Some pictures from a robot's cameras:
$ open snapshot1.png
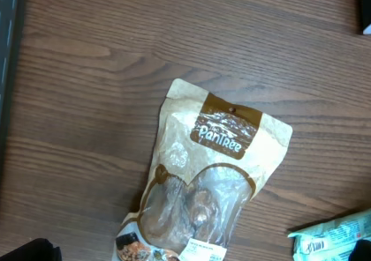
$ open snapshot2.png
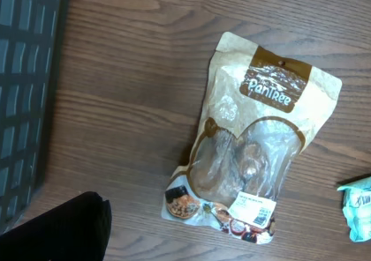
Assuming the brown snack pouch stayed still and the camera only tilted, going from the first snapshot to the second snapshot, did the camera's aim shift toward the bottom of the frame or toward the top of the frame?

toward the bottom of the frame

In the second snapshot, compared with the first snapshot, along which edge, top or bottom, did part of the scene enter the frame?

bottom

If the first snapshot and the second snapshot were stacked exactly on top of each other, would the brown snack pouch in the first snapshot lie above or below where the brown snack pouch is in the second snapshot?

below

